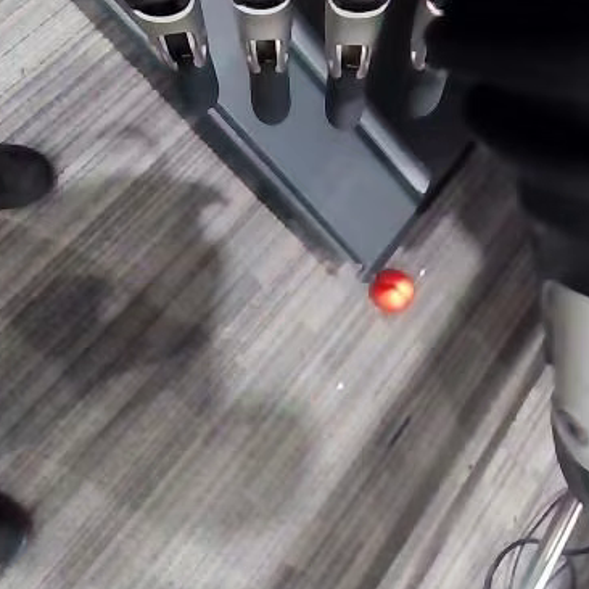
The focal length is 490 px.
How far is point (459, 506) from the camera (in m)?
0.840
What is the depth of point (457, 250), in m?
0.810
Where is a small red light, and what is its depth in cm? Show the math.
Location: (391, 290)
Edges: (380, 308), (404, 272)
Span in the image = √((404 - 380)² + (308 - 272)²) = 43 px
True span ≈ 6.4 cm
Distance from the camera = focal length × true span / span in the image = 490 × 6.4 / 43 = 72.9 cm
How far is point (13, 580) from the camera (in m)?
0.561
